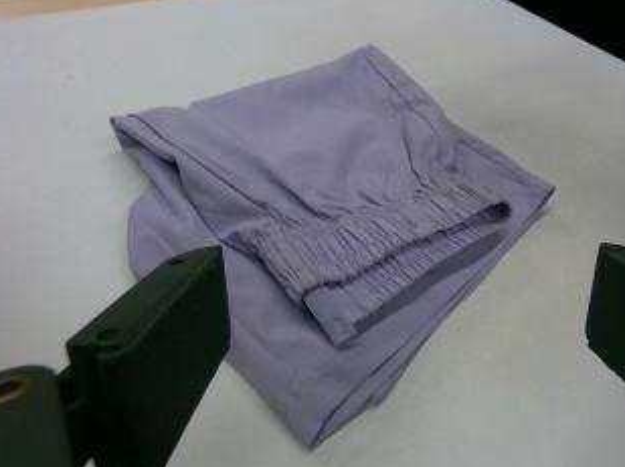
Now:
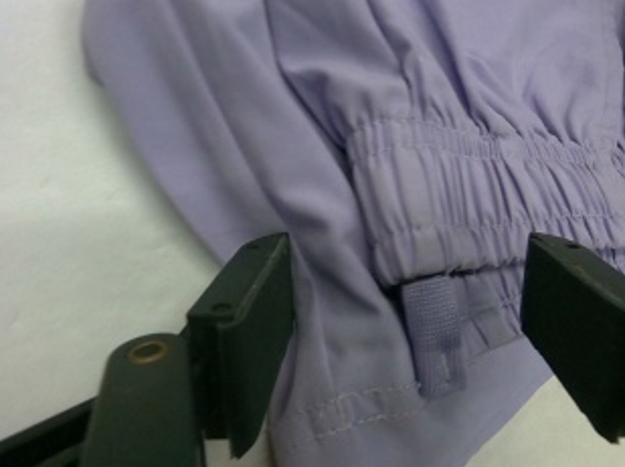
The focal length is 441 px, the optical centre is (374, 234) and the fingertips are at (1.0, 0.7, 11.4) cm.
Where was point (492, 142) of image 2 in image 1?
[334, 222]
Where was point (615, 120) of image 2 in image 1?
[411, 180]
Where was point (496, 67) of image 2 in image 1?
[330, 188]
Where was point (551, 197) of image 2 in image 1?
[373, 231]
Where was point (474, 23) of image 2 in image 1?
[311, 175]
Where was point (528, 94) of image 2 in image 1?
[357, 191]
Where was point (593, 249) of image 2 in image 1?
[405, 244]
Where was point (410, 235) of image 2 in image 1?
[295, 275]
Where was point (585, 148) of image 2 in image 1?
[394, 201]
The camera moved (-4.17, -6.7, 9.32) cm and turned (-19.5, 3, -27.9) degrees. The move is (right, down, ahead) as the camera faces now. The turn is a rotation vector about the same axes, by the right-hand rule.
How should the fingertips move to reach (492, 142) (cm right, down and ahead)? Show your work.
Same point in image 1: (334, 222)
Lens distortion: small
Corrected for the turn = (334, 222) rotated by (19.5, -3, 27.9) degrees = (357, 45)
Parallax in x = 357 - 492 = -135 px
Pixels from centre = 357 - 374 = -17 px
Depth = (focal length · move right - pixels from centre · move ahead) / parallax = (441 · (-4.17) - (-17) · 9.32) / (-135) = (-1838.97 - (-158.44)) / (-135) = -1680.53 / (-135) = 12.4 cm
Right of the camera = (x - centre x) · depth / focal length = (492 - 374) · 12.4 / 441 = 3.3 cm
Down from the camera = (y - centre y) · depth / focal length = (142 - 234) · 12.4 / 441 = -2.6 cm
Offset = (right, down, depth) - fingertips = (3.3, -2.6, 12.4) - (1.0, 0.7, 11.4) = (2.3, -3.3, 1.0) cm
Between the fingers? no
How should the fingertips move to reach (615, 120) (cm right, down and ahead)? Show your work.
Same point in image 1: (411, 180)
Lens distortion: small
Corrected for the turn = (411, 180) rotated by (19.5, -3, 27.9) degrees = (452, 43)
Parallax in x = 452 - 615 = -163 px
Pixels from centre = 452 - 374 = 78 px
Depth = (focal length · move right - pixels from centre · move ahead) / parallax = (441 · (-4.17) - 78 · 9.32) / (-163) = (-1838.97 - 726.96) / (-163) = -2565.93 / (-163) = 15.7 cm
Right of the camera = (x - centre x) · depth / focal length = (615 - 374) · 15.7 / 441 = 8.6 cm
Down from the camera = (y - centre y) · depth / focal length = (120 - 234) · 15.7 / 441 = -4.1 cm
Offset = (right, down, depth) - fingertips = (8.6, -4.1, 15.7) - (1.0, 0.7, 11.4) = (7.6, -4.8, 4.3) cm
Between the fingers? no
